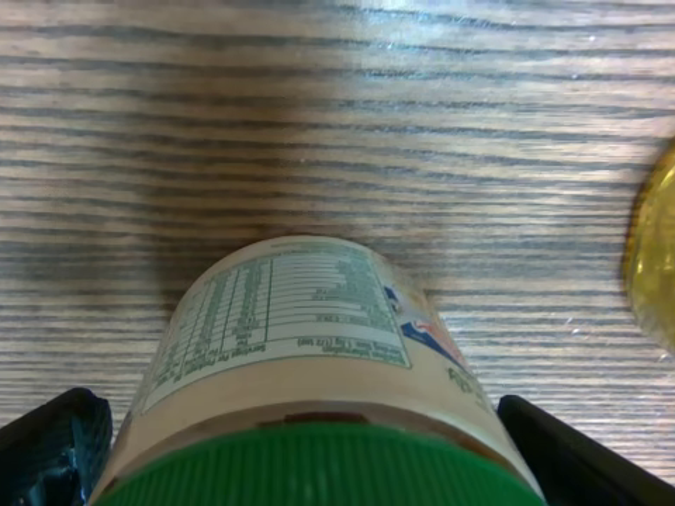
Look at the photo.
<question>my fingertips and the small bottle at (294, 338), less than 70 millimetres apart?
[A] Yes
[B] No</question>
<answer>[A] Yes</answer>
